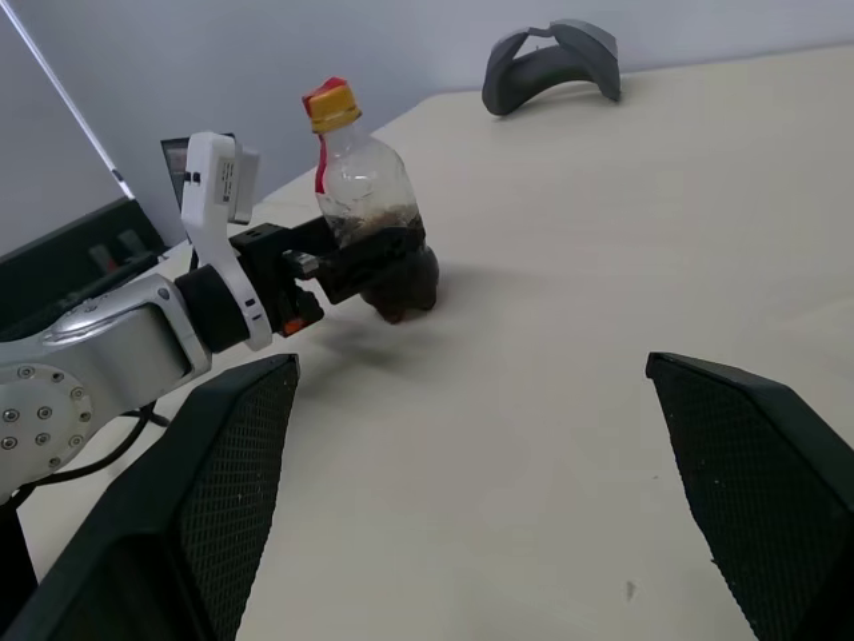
the yellow cap at <330, 106> width estimate ... 3 cm
the yellow cap at <330, 106> camera depth ... 30 cm
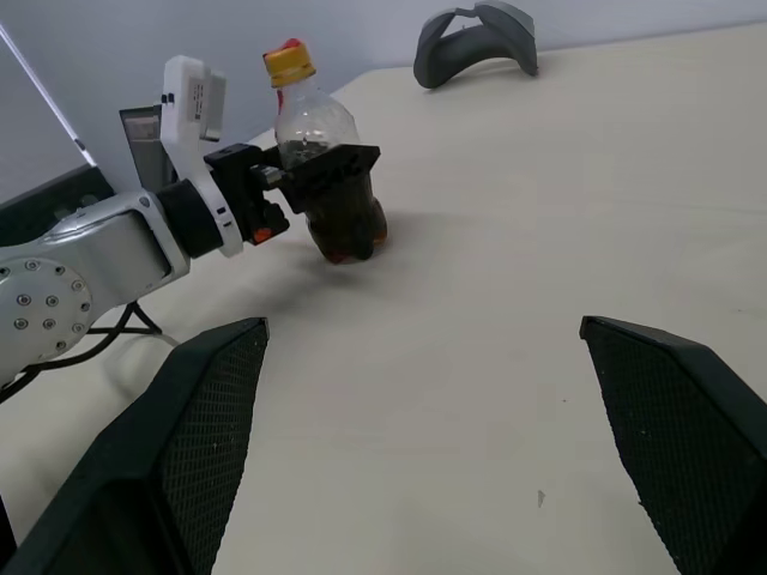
the yellow cap at <289, 65> camera depth ... 30 cm
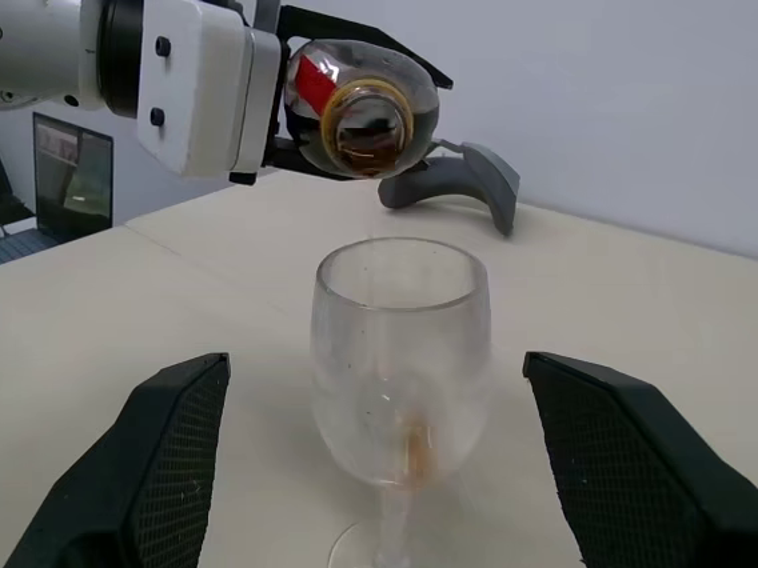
the bottle at <362, 106> camera depth ... 15 cm
